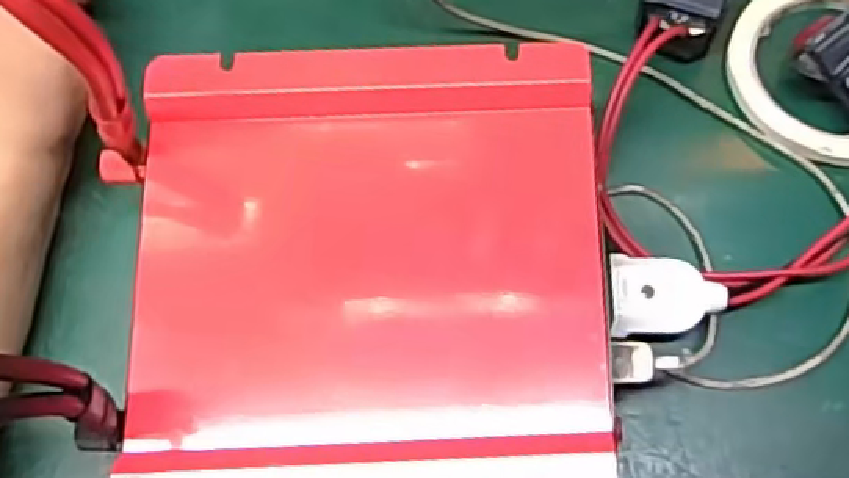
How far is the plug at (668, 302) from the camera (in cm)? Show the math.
Endpoints: (609, 297), (728, 297)
Physical size: about 4.9 cm
Size in the image = 728 - 609 = 119 px
Focal length: about 920 px
Depth = focal length * physical size / size in the image = 920 * 4.9 / 119 = 37.9 cm
